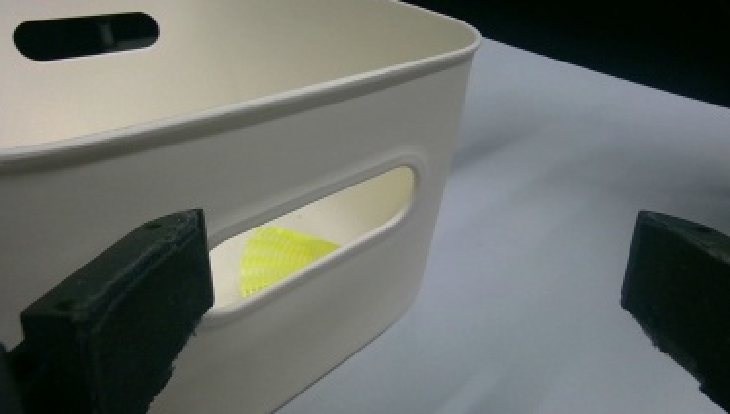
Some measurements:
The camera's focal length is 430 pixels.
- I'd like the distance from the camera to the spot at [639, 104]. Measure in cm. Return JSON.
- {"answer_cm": 49.9}
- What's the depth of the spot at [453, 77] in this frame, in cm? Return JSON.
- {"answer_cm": 15.3}
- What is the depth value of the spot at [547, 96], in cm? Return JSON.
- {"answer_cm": 50.3}
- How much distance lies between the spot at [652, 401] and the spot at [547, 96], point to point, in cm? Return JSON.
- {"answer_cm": 38.7}
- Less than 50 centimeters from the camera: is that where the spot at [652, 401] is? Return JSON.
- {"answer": true}
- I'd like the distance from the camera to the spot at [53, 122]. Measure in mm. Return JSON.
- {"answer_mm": 286}
